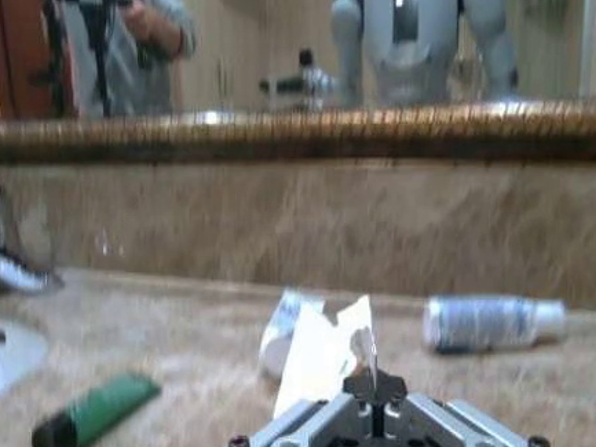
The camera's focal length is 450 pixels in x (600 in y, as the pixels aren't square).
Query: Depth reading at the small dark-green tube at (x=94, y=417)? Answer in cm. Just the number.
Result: 36.4
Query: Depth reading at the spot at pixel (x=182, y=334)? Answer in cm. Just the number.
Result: 52.2
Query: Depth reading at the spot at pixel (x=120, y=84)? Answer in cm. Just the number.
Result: 138.0
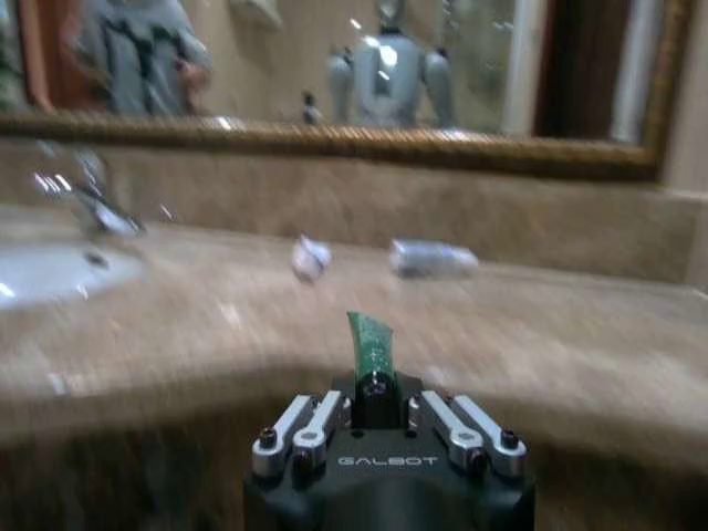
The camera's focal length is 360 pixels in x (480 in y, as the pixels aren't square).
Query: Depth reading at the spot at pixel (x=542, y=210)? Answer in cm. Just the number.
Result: 64.0
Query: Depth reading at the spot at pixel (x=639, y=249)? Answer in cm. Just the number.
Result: 61.7
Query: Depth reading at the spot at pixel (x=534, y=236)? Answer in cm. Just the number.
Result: 64.9
